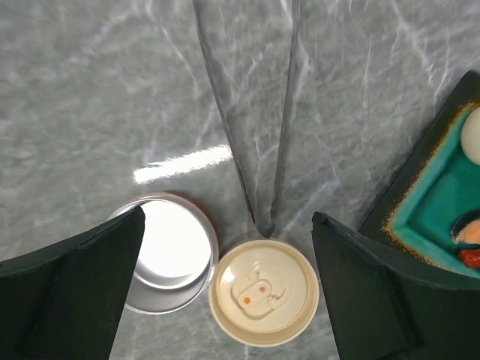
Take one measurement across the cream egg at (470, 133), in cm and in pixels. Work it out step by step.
Real size ≈ 4.4 cm
Endpoints: (470, 115), (470, 159)
Size in pixels = 159 − 115 = 44 px
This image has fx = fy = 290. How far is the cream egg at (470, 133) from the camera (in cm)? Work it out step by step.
Depth = focal length × real size / size in pixels = 290 × 4.4 / 44 = 29.0 cm
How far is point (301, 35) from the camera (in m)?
0.316
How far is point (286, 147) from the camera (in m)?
0.322
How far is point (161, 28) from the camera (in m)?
0.317
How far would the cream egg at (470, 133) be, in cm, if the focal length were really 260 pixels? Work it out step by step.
Depth = focal length × real size / size in pixels = 260 × 4.4 / 44 = 26.0 cm
